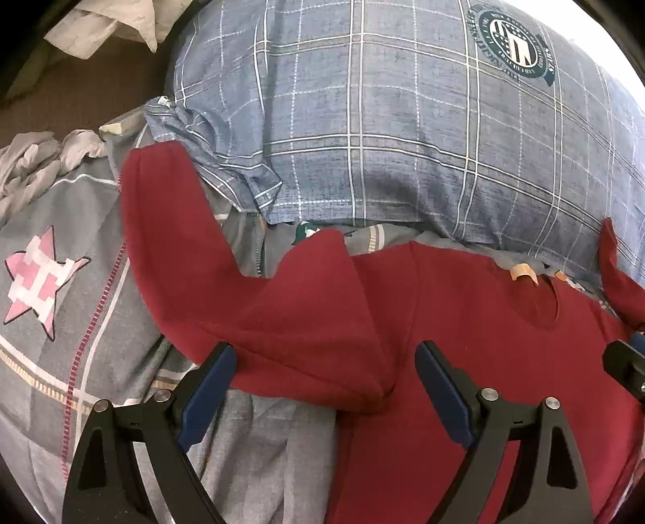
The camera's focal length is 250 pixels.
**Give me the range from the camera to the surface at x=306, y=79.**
I'd estimate 0.256 metres.

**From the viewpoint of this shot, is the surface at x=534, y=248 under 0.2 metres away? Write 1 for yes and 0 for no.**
0

